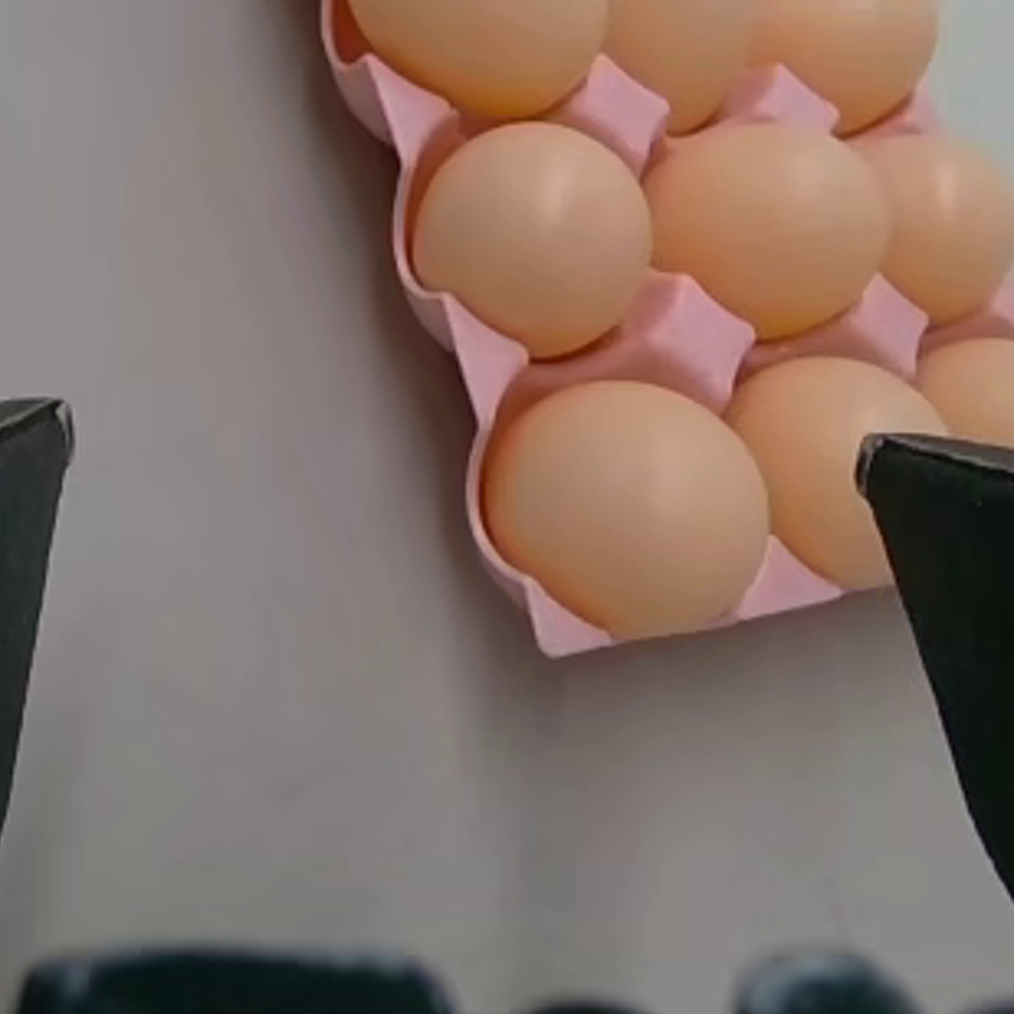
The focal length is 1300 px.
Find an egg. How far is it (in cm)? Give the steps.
Location: (625, 493)
Edge pixels: (519, 418), (743, 590)
Size in pixels = sqrt((743 - 519)**2 + (590 - 418)**2) = 282 px
Physical size ~ 4.2 cm
Depth = focal length * physical size / size in pixels = 1300 * 4.2 / 282 = 19.4 cm
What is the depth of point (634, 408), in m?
0.196
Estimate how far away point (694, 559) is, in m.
0.190
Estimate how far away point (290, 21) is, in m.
0.259
